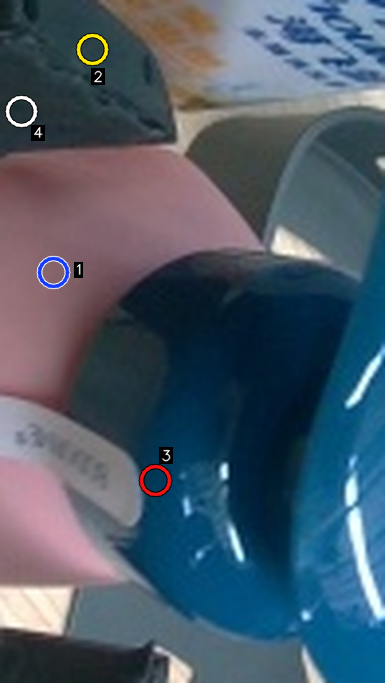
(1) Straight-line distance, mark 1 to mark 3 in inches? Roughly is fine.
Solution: 1 in
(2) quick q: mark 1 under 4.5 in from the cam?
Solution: Yes
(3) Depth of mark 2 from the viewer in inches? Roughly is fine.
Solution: 3 in
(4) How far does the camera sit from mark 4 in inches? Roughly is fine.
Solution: 3 in
